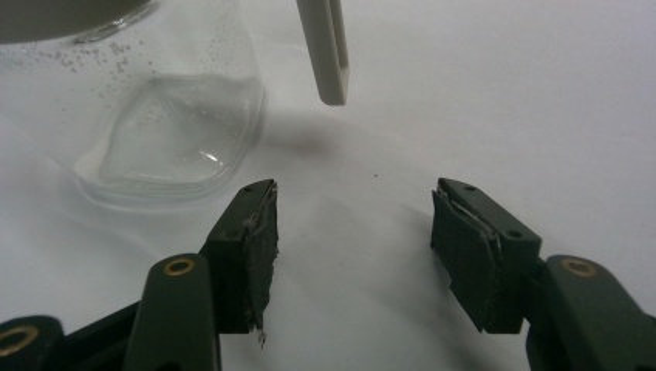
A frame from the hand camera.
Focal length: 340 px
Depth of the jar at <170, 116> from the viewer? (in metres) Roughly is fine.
0.15 metres.

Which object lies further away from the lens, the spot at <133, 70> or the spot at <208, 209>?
The spot at <133, 70>.

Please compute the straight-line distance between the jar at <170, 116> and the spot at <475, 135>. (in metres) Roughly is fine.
0.13 metres.

